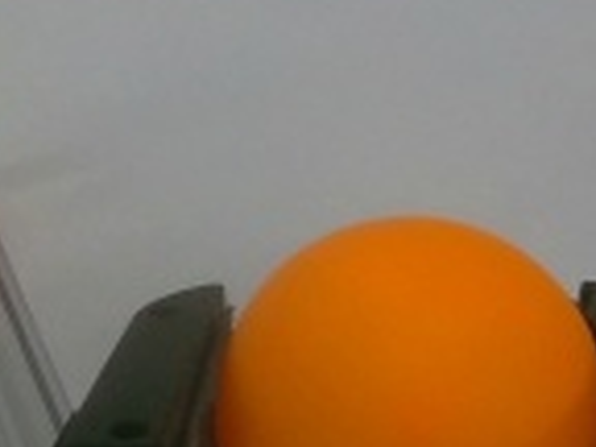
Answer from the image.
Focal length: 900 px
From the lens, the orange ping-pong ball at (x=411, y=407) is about 67 millimetres away.
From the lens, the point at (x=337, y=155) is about 268 millimetres away.
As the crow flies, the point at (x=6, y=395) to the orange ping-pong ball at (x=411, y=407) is 164 millimetres.
